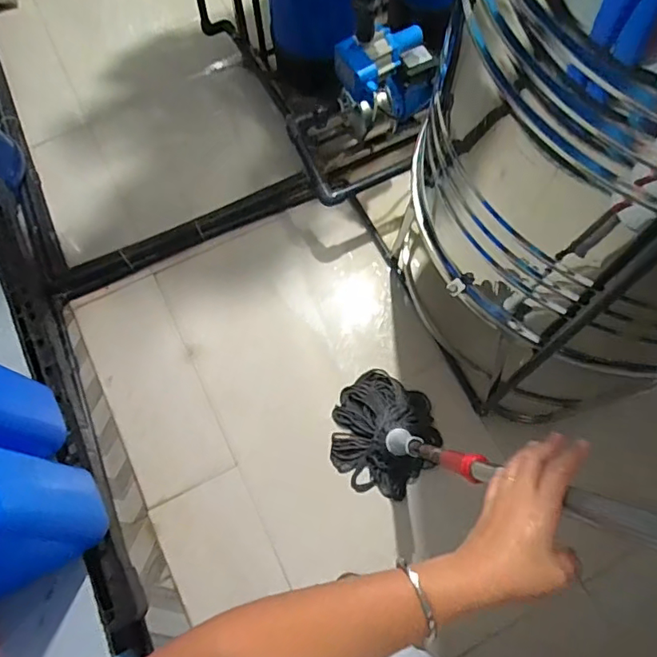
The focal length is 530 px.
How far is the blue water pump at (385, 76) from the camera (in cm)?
140.0
